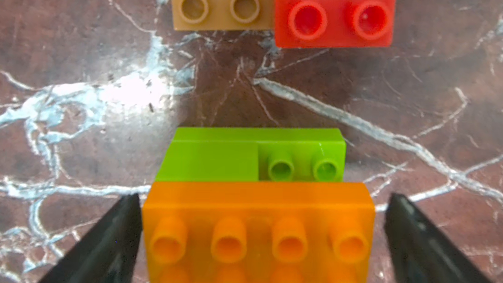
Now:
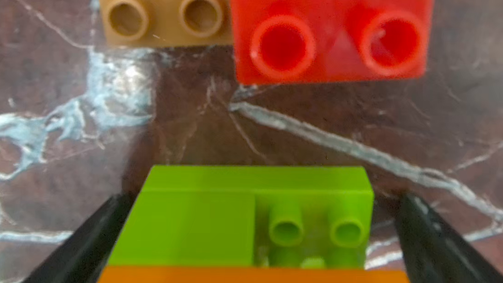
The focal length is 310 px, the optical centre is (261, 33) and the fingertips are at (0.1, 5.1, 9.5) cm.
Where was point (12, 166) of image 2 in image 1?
[76, 127]
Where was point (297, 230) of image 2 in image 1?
[289, 169]
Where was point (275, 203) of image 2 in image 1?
[273, 150]
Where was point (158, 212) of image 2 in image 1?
[186, 154]
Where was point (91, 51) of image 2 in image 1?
[153, 34]
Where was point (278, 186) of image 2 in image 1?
[276, 139]
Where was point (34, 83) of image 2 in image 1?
[105, 58]
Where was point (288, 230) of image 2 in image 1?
[283, 171]
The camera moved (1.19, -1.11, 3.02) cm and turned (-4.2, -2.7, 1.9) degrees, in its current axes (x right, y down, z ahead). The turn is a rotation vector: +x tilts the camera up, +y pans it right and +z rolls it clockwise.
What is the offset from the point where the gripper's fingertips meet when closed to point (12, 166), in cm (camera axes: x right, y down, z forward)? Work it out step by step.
Same point in image 1: (76, 127)
Lens distortion: small
Corrected for the turn = (76, 127) rotated by (4.2, 2.7, -1.9) degrees = (101, 106)
Parallax in x = 101 - 12 = 89 px
Pixels from centre = 101 - 261 = -160 px
Depth = (focal length * move right - pixels from centre * move ahead) / parallax = (310 * 1.19 - (-160) * 3.02) / 89 = (368.9 - (-483.2)) / 89 = 852.1 / 89 = 9.6 cm
Right of the camera ≈ -7.7 cm
Down from the camera ≈ 3.8 cm
From the fingertips = (right, down, depth) - fingertips = (-7.7, 3.8, 9.6) - (0.1, 5.1, 9.5) = (-7.8, -1.3, 0.1) cm
Between the fingers? no
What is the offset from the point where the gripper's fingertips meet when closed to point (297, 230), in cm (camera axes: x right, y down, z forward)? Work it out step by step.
Same point in image 1: (289, 169)
Lens distortion: small
Corrected for the turn = (289, 169) rotated by (4.2, 2.7, -1.9) degrees = (307, 142)
Parallax in y = 142 - 230 = -88 px
Pixels from centre = 142 - 33 = 109 px
Depth = (focal length * move down - pixels from centre * move ahead) / parallax = (310 * (-1.11) - 109 * 3.02) / (-88) = (-344.1 - 329.18) / (-88) = -673.28 / (-88) = 7.7 cm
Right of the camera ≈ 0.9 cm
Down from the camera ≈ 4.6 cm
From the fingertips = (right, down, depth) - fingertips = (0.9, 4.6, 7.7) - (0.1, 5.1, 9.5) = (0.8, -0.5, -1.8) cm
Between the fingers? maybe
